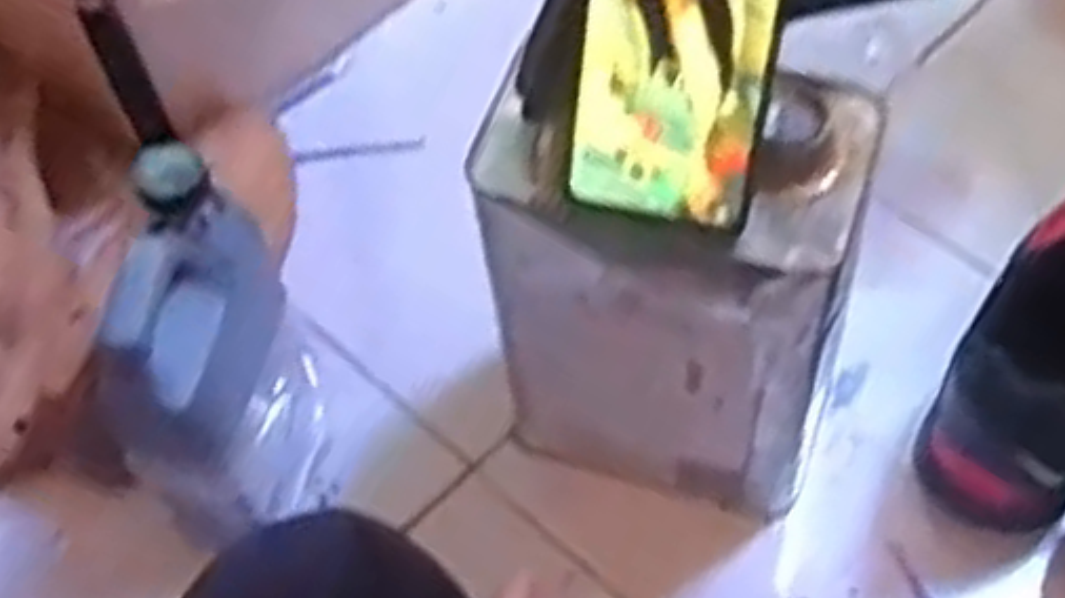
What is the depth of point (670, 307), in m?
0.65
